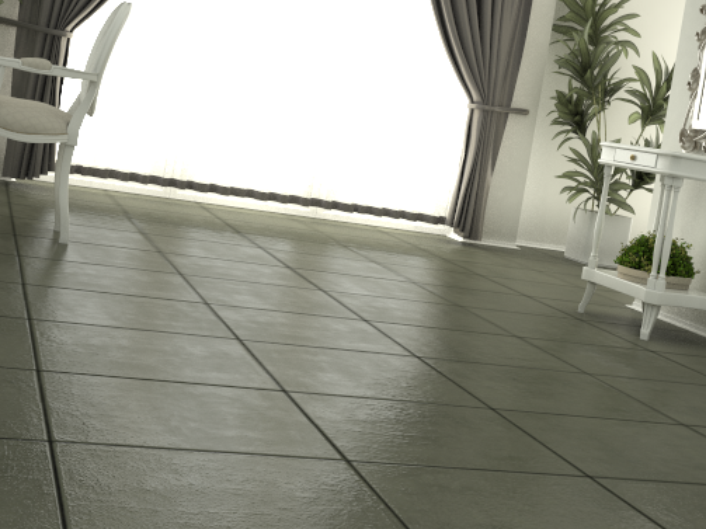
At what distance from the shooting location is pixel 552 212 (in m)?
9.05

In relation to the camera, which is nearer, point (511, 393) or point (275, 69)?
point (511, 393)

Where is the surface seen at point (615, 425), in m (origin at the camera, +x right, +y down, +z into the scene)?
(0.73, 0.45, 3.45)

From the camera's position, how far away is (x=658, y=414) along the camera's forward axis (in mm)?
3695

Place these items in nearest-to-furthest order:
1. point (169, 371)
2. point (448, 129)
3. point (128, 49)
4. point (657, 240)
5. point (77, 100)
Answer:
point (169, 371) → point (657, 240) → point (77, 100) → point (128, 49) → point (448, 129)

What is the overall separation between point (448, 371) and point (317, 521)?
5.32ft

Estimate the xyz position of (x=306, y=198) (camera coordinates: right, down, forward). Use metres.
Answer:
(-0.30, -0.43, 8.09)

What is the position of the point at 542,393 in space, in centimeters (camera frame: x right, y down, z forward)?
(57, 39, 374)

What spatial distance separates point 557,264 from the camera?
7.98 meters

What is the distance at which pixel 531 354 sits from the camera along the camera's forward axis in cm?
440

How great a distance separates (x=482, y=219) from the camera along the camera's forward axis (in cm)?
836

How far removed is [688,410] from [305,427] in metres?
1.47

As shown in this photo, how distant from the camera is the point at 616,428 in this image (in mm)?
3416

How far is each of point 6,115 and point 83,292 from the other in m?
1.24

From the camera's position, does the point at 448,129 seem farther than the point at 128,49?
Yes

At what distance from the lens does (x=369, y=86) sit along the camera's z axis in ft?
26.6

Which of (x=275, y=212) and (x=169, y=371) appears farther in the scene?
(x=275, y=212)

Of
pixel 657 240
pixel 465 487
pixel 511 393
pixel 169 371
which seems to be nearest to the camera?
pixel 465 487

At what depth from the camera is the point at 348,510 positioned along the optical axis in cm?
237

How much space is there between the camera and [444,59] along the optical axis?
27.0 ft

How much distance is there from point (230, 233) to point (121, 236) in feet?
3.14

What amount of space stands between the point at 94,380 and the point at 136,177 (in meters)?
4.92

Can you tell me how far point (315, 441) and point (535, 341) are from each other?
2.04m
